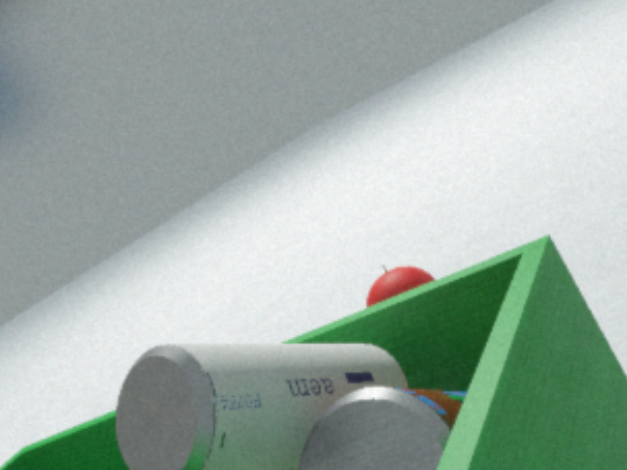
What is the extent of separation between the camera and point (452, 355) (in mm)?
413

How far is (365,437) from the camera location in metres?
0.308

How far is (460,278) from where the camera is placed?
1.297 feet

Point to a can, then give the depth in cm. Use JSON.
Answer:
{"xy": [234, 406], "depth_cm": 30.0}

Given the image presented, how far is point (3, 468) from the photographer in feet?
1.827

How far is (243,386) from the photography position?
0.307 meters

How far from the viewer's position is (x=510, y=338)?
0.980 ft

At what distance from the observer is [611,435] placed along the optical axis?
1.124 feet

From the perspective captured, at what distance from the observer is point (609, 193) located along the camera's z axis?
970mm
